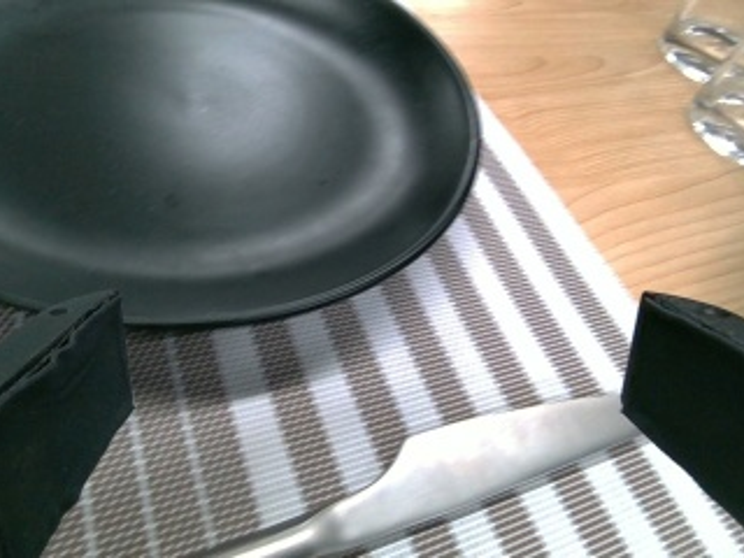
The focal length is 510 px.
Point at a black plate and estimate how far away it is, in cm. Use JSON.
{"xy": [198, 154], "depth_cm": 18.1}
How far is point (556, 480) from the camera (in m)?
0.141
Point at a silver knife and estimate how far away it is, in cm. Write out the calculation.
Location: (461, 461)
Edges: (407, 441), (434, 517)
Apparent span = sqrt((434 - 407)^2 + (517 - 441)^2) = 81 px
Real span: about 2.0 cm
Depth = focal length * real span / apparent span = 510 * 2.0 / 81 = 12.6 cm
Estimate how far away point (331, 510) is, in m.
0.122
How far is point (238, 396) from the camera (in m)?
0.139
